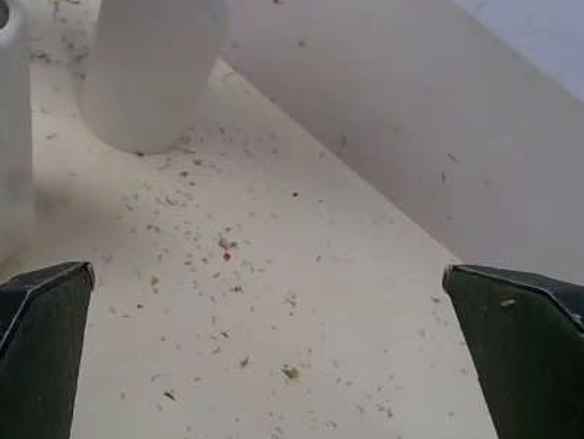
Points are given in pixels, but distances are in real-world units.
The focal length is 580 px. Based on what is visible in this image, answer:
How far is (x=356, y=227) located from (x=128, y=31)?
0.736 ft

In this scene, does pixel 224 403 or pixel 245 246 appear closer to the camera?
pixel 224 403

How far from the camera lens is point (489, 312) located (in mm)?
94

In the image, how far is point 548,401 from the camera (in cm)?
7.9

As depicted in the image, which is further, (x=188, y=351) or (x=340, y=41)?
(x=340, y=41)

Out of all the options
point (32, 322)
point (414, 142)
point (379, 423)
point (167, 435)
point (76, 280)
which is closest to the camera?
point (32, 322)

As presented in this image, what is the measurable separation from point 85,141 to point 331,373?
218 millimetres

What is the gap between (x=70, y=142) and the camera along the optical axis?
36.4 centimetres

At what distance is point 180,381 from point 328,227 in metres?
0.173

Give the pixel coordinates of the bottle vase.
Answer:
[151,41]

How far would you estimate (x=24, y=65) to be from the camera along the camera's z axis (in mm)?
210

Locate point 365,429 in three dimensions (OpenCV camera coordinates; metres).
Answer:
(0.044, 0.126, 0.352)

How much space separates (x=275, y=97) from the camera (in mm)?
493

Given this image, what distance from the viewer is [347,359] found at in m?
0.376

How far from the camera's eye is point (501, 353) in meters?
0.091

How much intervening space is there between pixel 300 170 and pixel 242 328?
0.154 metres

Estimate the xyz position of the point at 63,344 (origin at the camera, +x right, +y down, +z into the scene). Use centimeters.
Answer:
(-3.5, 1.9, 8.6)

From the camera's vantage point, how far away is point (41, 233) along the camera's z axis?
0.318 meters
